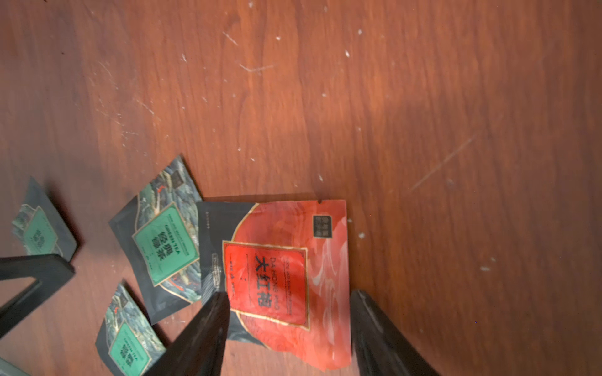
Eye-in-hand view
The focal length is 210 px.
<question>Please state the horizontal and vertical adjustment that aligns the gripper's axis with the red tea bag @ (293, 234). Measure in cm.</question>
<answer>right: 0.1 cm / up: 2.1 cm</answer>
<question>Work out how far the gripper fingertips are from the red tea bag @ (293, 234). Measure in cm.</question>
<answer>2.9 cm</answer>
